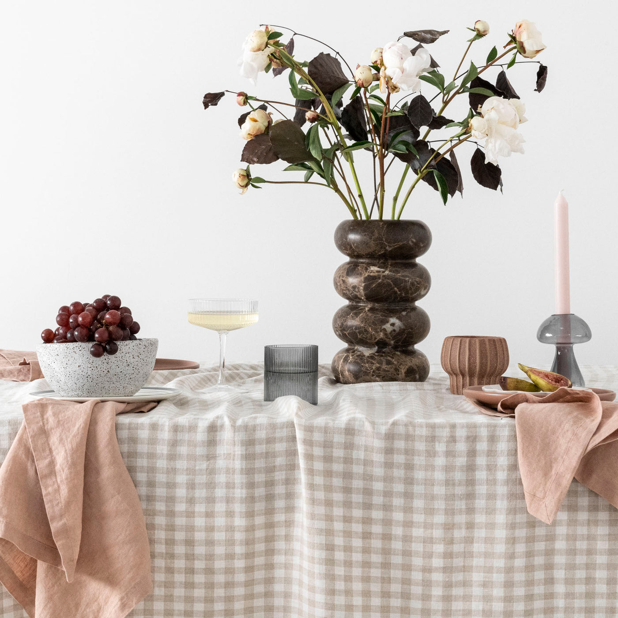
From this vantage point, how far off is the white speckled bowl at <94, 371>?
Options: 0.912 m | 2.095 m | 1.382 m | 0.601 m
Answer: 1.382 m
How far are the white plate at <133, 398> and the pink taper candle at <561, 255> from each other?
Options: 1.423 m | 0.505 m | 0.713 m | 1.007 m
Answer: 0.713 m
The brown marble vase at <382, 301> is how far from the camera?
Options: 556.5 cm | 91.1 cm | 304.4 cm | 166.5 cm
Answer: 166.5 cm
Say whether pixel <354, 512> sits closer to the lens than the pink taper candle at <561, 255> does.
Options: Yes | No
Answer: Yes
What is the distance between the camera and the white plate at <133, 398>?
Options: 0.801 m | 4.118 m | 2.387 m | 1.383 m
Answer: 1.383 m
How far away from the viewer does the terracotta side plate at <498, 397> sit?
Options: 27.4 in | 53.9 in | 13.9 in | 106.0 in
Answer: 53.9 in
